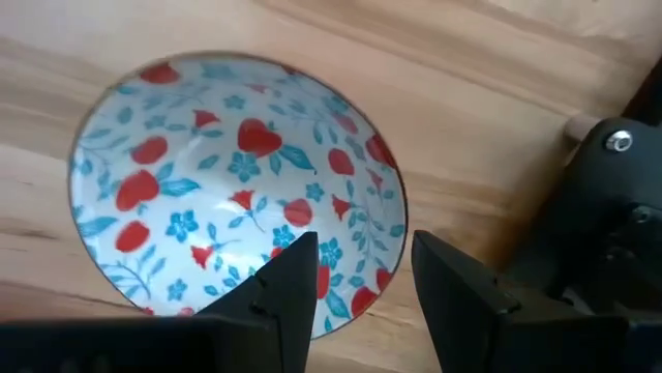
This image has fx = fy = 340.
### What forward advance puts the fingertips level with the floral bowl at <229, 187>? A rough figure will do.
About 6 centimetres

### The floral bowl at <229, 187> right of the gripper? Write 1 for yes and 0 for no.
0

